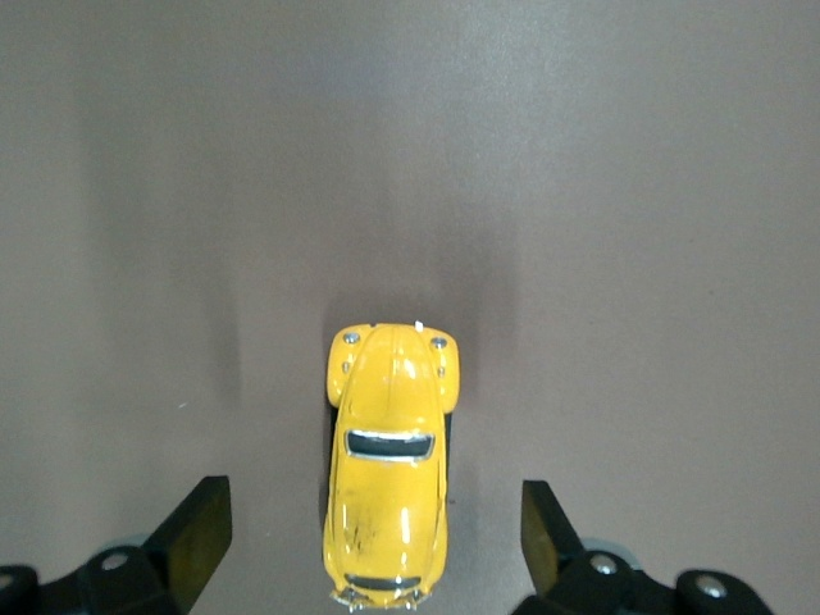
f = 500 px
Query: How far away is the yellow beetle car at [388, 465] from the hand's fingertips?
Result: 0.5 in
